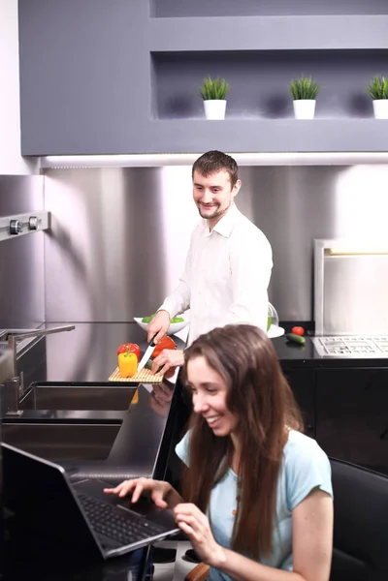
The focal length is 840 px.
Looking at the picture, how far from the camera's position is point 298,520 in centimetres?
153

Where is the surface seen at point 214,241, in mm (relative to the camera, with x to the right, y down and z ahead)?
(77, -181, 3105)

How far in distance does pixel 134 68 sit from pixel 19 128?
58 cm

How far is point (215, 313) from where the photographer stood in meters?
3.10

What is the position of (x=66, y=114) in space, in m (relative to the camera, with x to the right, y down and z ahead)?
(-0.57, -0.79, 3.75)

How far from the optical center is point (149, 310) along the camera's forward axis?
161 inches

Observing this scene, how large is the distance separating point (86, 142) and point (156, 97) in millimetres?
478

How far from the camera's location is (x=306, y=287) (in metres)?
4.06

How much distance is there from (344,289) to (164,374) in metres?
1.33

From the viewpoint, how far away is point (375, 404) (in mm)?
3551

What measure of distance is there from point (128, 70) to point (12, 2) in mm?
564

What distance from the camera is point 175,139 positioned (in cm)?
375

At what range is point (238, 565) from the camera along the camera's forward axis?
1.51m

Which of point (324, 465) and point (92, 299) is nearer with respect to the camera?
point (324, 465)

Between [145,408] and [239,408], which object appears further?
[145,408]

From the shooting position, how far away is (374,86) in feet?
12.5

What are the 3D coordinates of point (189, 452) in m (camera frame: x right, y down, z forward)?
(-0.01, 0.34, 1.76)

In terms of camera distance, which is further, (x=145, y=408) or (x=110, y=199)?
(x=110, y=199)

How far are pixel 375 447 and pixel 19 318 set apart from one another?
1.61m

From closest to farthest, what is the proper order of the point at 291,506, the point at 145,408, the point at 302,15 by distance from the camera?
the point at 291,506 → the point at 145,408 → the point at 302,15

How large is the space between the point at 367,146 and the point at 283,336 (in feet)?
3.07

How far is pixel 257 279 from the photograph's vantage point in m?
2.92

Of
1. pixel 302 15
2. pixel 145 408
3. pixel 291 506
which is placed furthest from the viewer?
pixel 302 15
